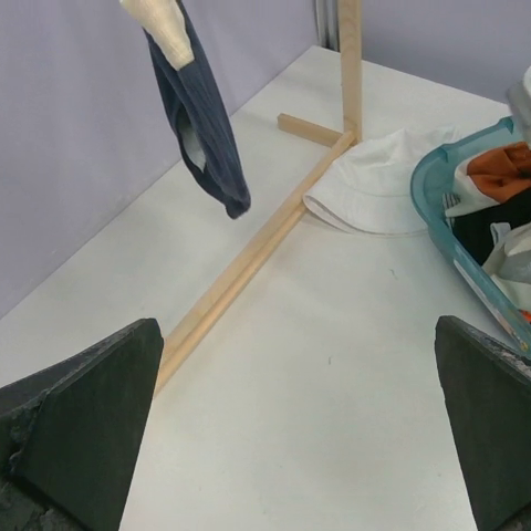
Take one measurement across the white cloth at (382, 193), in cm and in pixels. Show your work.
Real span ~ 13.5 cm
Opposite edges: (379, 139), (385, 235)
Span in the image = sqrt((385 - 379)**2 + (235 - 139)**2) = 96 px
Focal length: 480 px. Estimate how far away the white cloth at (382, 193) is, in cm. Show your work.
Depth = focal length * real span / span in the image = 480 * 13.5 / 96 = 67.5 cm
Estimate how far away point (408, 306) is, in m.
0.562
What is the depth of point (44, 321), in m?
0.611
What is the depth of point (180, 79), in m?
0.221
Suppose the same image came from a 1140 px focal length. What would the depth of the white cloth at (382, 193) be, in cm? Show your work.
Depth = focal length * real span / span in the image = 1140 * 13.5 / 96 = 160.3 cm
